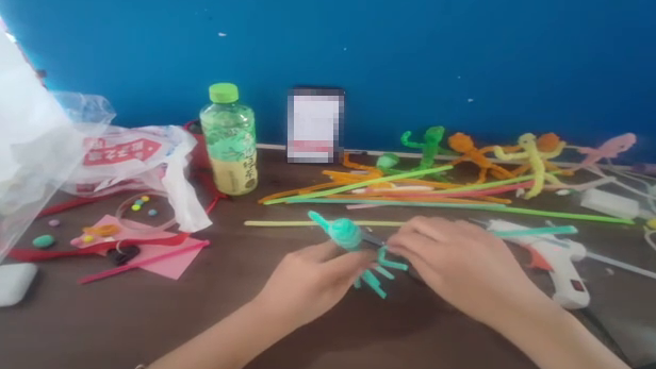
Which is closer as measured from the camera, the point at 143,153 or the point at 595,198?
the point at 143,153

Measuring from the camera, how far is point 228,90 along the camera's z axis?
1.113ft

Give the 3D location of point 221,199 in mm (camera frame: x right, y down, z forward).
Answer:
(-150, 27, 464)

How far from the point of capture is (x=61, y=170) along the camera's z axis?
0.394 m

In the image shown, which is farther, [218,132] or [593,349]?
[218,132]

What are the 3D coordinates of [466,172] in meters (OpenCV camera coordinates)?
(0.211, -0.029, 0.565)

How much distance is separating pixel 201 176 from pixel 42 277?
0.769 ft

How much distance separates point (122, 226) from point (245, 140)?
0.714 feet

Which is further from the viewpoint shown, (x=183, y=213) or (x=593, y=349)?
(x=183, y=213)

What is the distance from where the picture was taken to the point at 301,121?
0.487 meters

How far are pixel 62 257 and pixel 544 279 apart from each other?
0.552m

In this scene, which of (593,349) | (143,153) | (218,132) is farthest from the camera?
(143,153)

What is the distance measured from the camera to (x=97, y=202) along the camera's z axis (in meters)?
0.440

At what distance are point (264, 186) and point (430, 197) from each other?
23.7cm

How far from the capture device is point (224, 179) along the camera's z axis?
1.453 ft

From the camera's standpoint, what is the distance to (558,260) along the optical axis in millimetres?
438

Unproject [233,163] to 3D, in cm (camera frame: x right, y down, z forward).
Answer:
(-12.1, -3.6, 41.3)

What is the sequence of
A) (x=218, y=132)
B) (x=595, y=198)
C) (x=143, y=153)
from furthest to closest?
1. (x=595, y=198)
2. (x=143, y=153)
3. (x=218, y=132)

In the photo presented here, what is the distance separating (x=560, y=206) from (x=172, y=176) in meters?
0.528

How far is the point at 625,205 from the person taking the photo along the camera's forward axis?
0.533 m

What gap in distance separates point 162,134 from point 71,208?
0.584 ft

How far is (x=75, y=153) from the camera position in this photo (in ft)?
1.346

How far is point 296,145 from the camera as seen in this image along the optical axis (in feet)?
1.659
